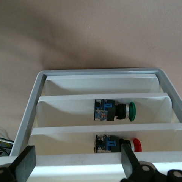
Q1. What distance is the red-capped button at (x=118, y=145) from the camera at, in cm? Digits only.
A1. 24.4

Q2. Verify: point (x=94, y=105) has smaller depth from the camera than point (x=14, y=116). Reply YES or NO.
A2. YES

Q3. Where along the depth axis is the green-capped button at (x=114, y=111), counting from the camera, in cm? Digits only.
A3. 27.3

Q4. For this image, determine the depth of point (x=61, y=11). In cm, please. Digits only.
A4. 25.4

